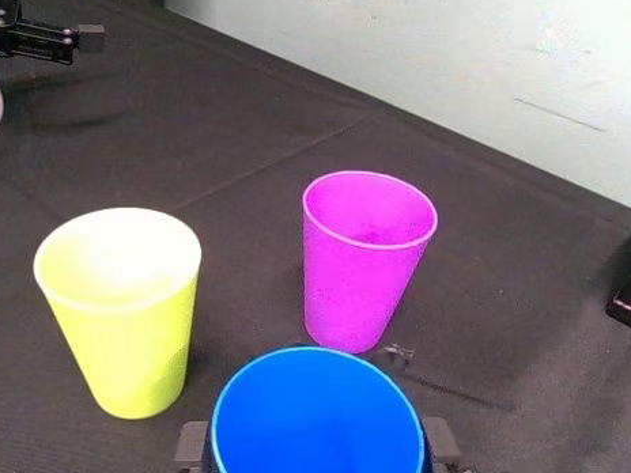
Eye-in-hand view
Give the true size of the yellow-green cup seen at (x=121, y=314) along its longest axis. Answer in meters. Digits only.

0.091

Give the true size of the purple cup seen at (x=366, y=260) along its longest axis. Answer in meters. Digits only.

0.094

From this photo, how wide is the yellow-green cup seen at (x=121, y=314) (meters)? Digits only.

0.059

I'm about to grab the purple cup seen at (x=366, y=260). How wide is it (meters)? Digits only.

0.055

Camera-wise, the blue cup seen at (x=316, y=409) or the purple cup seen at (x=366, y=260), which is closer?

blue cup

